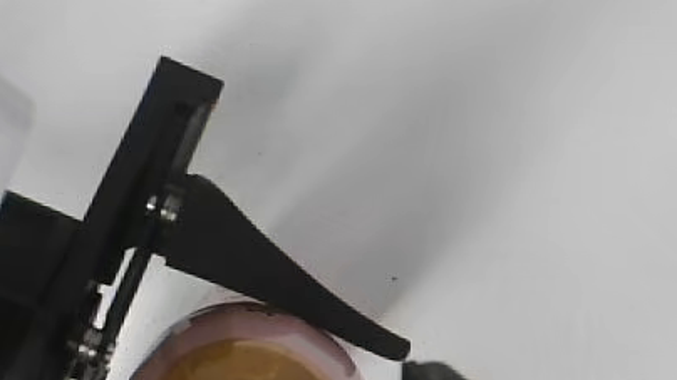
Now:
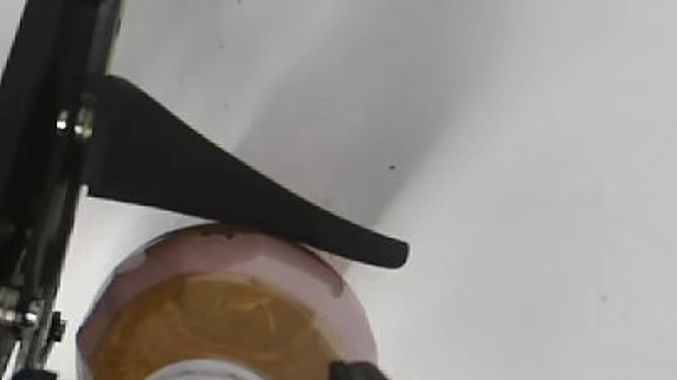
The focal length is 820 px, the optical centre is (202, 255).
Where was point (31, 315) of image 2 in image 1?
[107, 355]
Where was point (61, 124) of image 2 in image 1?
[150, 206]
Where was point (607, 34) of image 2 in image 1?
[598, 190]
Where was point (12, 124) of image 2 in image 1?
[113, 200]
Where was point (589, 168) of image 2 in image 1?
[571, 303]
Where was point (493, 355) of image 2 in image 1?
out of view
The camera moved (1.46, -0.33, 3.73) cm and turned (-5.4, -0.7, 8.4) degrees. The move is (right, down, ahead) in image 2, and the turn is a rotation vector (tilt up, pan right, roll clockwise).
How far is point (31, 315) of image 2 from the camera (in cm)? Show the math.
Match in image 1: (107, 355)
Lens distortion: small
Corrected for the turn = (107, 355) rotated by (5.4, 0.7, -8.4) degrees = (128, 289)
Disparity in x = 128 - 31 = 97 px
Pixels from centre = 128 - 202 = -74 px
Depth = (focal length * move right - pixels from centre * move ahead) / disparity = (820 * 1.46 - (-74) * 3.73) / 97 = (1197.2 - (-276.02)) / 97 = 1473.22 / 97 = 15.2 cm
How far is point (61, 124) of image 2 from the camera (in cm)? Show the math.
Match in image 1: (150, 206)
Lens distortion: small
Corrected for the turn = (150, 206) rotated by (5.4, 0.7, -8.4) degrees = (147, 136)
Disparity in x = 147 - 61 = 86 px
Pixels from centre = 147 - 202 = -55 px
Depth = (focal length * move right - pixels from centre * move ahead) / disparity = (820 * 1.46 - (-55) * 3.73) / 86 = (1197.2 - (-205.15)) / 86 = 1402.35 / 86 = 16.3 cm
